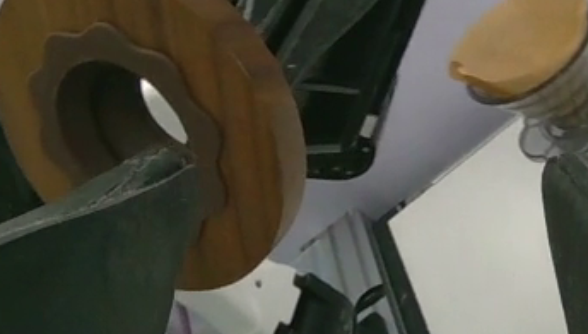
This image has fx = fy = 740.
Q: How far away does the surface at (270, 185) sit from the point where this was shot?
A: 190 millimeters.
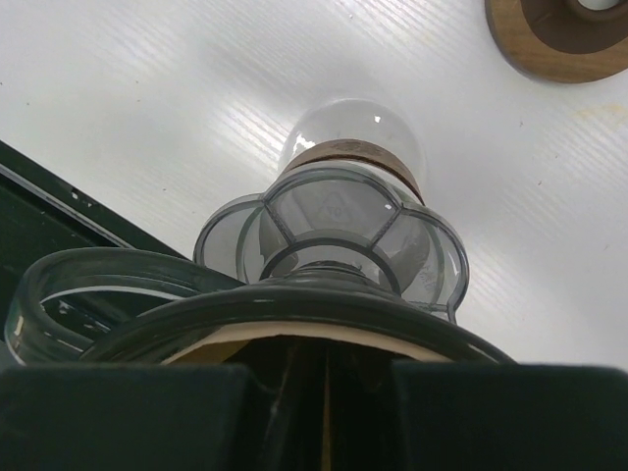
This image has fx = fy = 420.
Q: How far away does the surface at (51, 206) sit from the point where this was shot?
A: 308 millimeters.
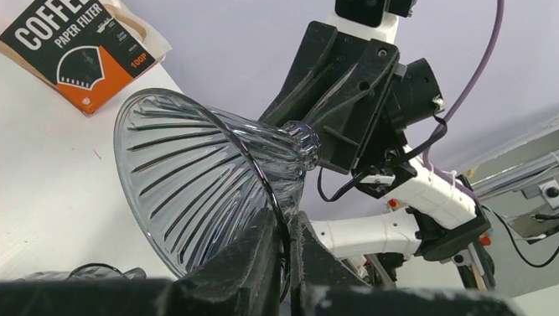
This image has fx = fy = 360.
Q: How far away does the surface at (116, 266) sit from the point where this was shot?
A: 453 millimeters.
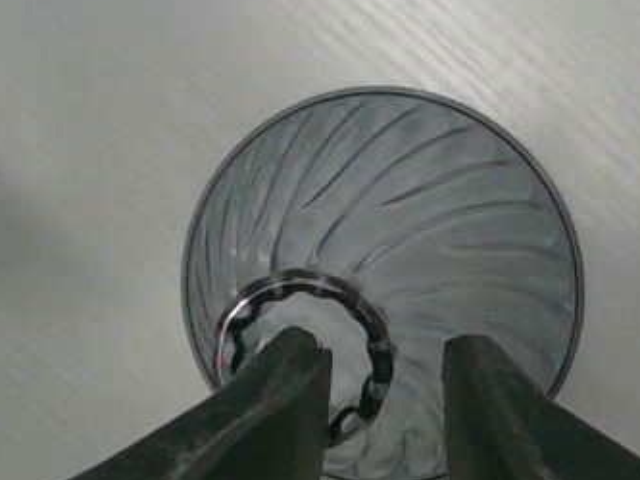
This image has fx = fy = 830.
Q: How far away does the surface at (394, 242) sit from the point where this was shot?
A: 216 millimeters.
